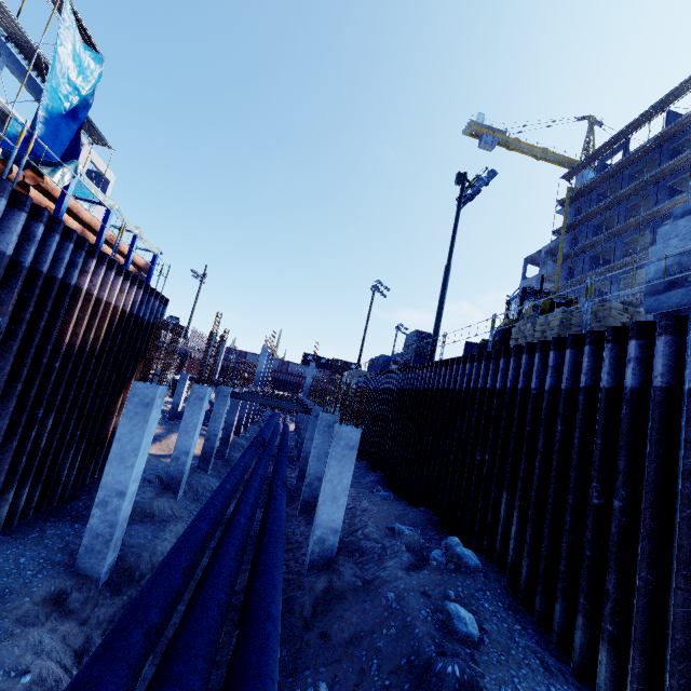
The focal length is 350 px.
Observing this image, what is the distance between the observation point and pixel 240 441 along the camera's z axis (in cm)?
2592

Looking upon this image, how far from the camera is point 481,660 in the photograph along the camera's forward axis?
221 inches

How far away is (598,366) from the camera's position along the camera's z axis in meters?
7.07

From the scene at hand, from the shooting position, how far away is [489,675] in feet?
17.4

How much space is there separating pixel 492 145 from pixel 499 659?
231 feet

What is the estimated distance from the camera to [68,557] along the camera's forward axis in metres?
7.95

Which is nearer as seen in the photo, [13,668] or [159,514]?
[13,668]

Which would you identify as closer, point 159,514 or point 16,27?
point 159,514

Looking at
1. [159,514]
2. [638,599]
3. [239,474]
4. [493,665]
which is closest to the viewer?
[638,599]

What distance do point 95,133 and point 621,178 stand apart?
5030 cm

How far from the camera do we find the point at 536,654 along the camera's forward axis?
6.07m

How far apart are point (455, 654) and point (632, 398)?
17.2ft

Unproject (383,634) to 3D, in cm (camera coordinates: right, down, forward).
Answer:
(69, 523, 625)

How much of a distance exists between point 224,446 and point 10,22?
24.8 m

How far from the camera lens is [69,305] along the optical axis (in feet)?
29.3

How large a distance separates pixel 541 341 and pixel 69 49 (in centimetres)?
2912

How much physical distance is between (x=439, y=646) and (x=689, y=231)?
868 centimetres

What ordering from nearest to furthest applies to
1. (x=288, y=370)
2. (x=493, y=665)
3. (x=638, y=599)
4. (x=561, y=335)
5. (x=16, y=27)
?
(x=638, y=599) < (x=493, y=665) < (x=561, y=335) < (x=16, y=27) < (x=288, y=370)

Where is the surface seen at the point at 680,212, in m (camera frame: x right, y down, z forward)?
(7.16, -2.85, 7.38)

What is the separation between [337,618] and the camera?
22.6 feet

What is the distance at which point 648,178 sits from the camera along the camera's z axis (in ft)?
109

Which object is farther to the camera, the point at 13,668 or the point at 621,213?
the point at 621,213

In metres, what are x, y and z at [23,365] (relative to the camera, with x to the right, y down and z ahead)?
(-7.26, 0.45, 7.79)
